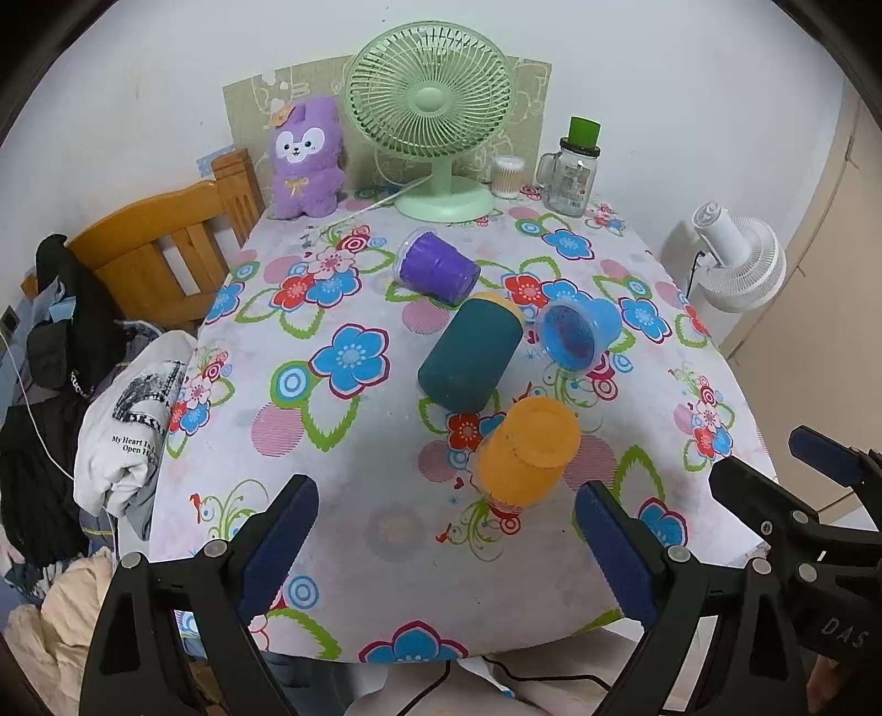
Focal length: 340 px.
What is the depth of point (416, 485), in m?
0.269
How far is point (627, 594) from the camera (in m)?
0.067
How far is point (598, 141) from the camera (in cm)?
52.3
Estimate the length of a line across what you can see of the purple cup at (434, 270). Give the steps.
Actual size ≈ 6.4 cm
Endpoints: (420, 292), (451, 245)
Apparent size = √((451 - 420)² + (292 - 245)²) = 56 px
